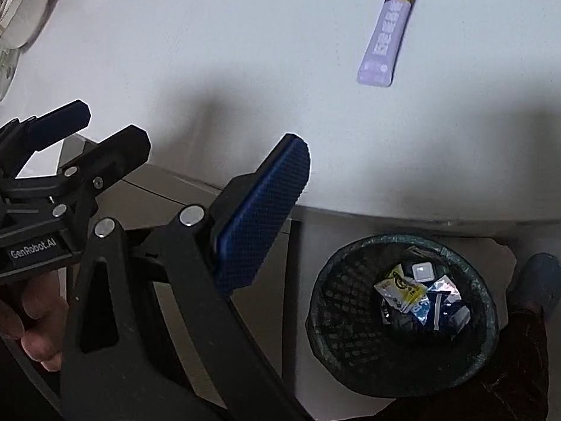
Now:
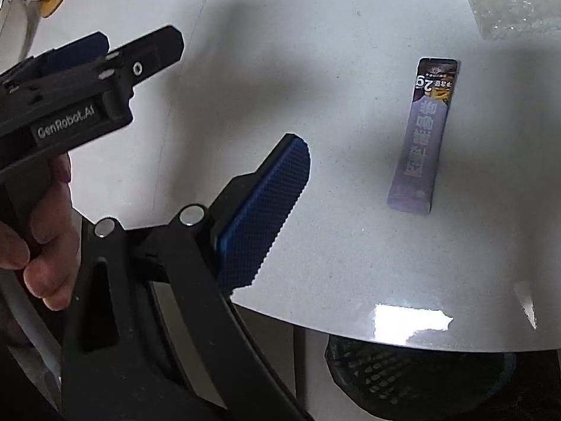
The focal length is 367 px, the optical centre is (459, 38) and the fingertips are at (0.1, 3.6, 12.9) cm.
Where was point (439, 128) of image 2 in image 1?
[403, 20]
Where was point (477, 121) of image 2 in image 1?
[437, 25]
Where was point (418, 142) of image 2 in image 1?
[386, 30]
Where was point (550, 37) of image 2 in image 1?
out of view
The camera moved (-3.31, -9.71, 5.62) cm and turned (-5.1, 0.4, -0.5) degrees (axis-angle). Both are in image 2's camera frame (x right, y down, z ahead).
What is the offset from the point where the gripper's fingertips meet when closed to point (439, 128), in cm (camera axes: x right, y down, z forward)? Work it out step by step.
In image 1: (403, 20)
Lens distortion: small
With the camera's turn undone = (403, 20) rotated by (5.1, -0.4, 0.5) degrees = (400, -14)
Disparity in y = -14 - 128 = -142 px
Pixels from centre = -14 - 38 = -52 px
Depth = (focal length × move down - pixels from centre × move ahead) / disparity = (367 × (-9.71) - (-52) × 5.62) / (-142) = (-3563.57 - (-292.24)) / (-142) = -3271.33 / (-142) = 23.0 cm
Right of the camera = (x - centre x) × depth / focal length = (439 - 459) × 23.0 / 367 = -1.3 cm
Down from the camera = (y - centre y) × depth / focal length = (128 - 38) × 23.0 / 367 = 5.6 cm
Offset = (right, down, depth) - fingertips = (-1.3, 5.6, 23.0) - (0.1, 3.6, 12.9) = (-1.4, 2.0, 10.1) cm
Is that point where the fingertips would close? no
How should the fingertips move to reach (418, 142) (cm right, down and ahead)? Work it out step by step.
In image 1: (386, 30)
Lens distortion: small
With the camera's turn undone = (386, 30) rotated by (5.1, -0.4, 0.5) degrees = (383, -4)
Disparity in y = -4 - 142 = -146 px
Pixels from centre = -4 - 38 = -42 px
Depth = (focal length × move down - pixels from centre × move ahead) / disparity = (367 × (-9.71) - (-42) × 5.62) / (-146) = (-3563.57 - (-236.04)) / (-146) = -3327.53 / (-146) = 22.8 cm
Right of the camera ≈ -2.6 cm
Down from the camera ≈ 6.6 cm
Offset = (right, down, depth) - fingertips = (-2.6, 6.6, 22.8) - (0.1, 3.6, 12.9) = (-2.7, 3.0, 9.9) cm
Is that point where the fingertips would close? no
